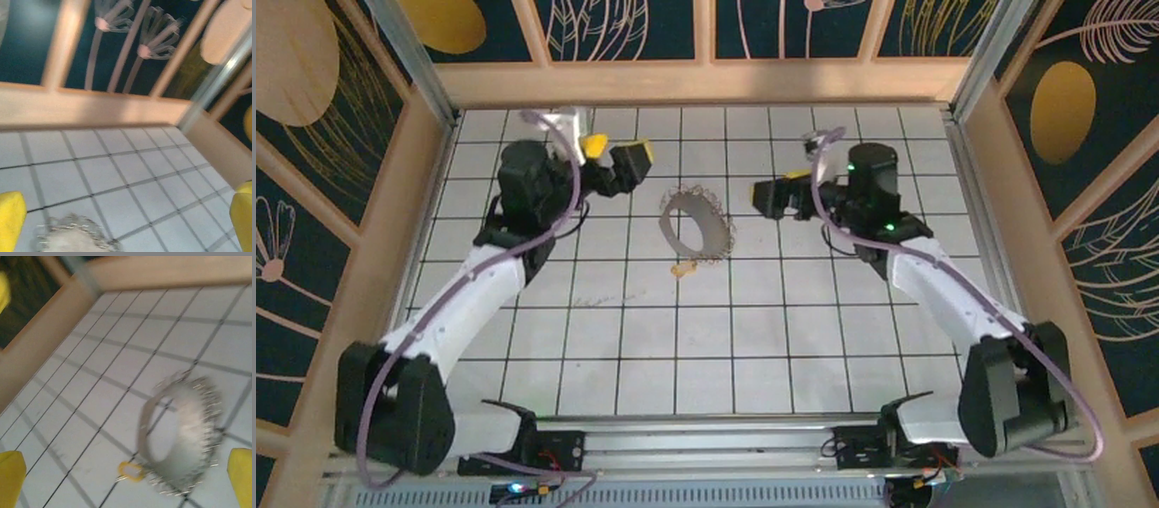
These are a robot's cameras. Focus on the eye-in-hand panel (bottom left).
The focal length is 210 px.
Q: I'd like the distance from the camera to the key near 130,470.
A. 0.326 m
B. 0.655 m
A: A.
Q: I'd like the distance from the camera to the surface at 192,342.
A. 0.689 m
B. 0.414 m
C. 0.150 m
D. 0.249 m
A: B.
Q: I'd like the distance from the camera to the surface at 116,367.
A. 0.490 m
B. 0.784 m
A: A.
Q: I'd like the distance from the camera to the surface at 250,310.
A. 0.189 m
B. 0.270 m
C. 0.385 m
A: C.
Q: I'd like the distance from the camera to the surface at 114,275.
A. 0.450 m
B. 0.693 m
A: B.
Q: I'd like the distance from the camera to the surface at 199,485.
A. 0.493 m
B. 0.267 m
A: B.
